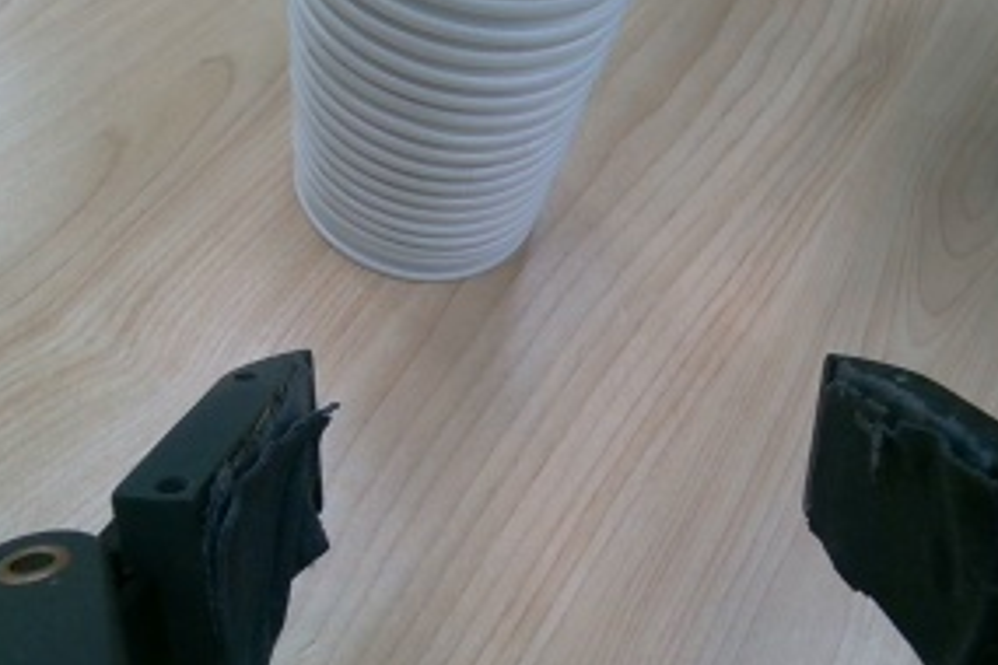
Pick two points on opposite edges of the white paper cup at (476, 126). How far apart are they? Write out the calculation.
Physical size ≈ 6.7 cm
Edge pixels: (295, 126), (576, 126)
Size in the image = 576 − 295 = 281 px
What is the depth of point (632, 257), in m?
0.229
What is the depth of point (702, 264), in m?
0.233
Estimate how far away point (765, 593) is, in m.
0.192
